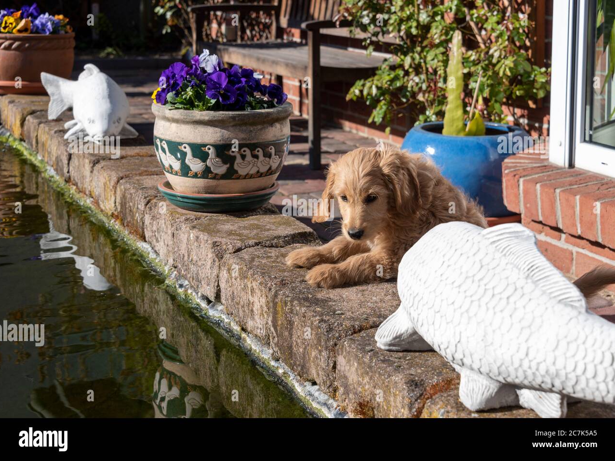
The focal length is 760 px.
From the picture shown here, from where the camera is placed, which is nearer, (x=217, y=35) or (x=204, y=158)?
(x=204, y=158)

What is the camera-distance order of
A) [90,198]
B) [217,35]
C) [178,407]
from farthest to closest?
[217,35] > [90,198] > [178,407]

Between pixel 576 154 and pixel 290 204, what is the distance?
5.78 feet

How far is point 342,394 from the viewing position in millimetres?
2408

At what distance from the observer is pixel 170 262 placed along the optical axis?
12.3ft

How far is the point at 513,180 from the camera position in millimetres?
3523

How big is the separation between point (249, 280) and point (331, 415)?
683 millimetres

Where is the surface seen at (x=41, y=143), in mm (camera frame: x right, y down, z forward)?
(-2146, -699, 6146)

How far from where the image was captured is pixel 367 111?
270 inches

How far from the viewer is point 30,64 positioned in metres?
7.22

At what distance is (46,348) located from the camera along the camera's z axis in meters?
3.00

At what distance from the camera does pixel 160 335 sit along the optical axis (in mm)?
3178

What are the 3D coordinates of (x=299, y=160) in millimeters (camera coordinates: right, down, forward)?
(-66, -552, 5984)

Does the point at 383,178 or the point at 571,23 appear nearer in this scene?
the point at 383,178

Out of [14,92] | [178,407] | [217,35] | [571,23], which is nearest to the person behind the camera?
[178,407]

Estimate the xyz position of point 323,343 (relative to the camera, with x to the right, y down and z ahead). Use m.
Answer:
(0.05, 0.36, 2.44)

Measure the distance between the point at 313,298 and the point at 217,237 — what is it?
2.62ft

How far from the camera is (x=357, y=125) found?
7.07m

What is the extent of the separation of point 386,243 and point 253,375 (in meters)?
0.70

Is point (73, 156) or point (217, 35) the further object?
point (217, 35)

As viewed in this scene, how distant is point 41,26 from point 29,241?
3.71 metres

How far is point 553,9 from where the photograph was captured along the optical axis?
3677 millimetres

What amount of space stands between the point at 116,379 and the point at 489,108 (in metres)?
2.91
